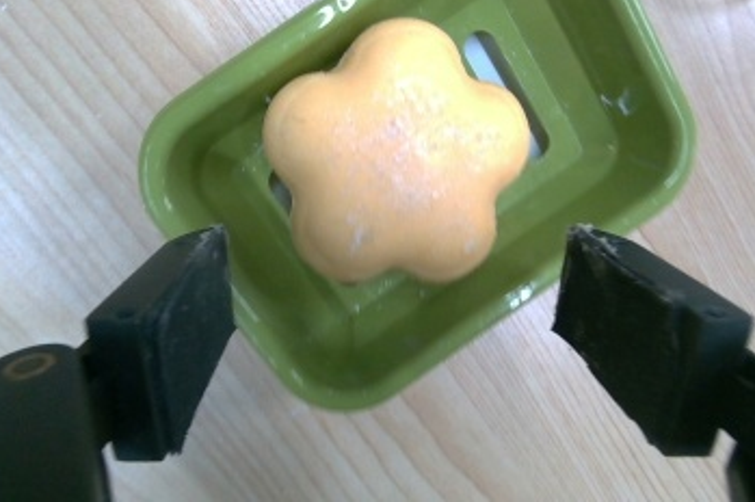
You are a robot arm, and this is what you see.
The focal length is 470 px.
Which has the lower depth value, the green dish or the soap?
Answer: soap
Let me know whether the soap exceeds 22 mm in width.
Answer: yes
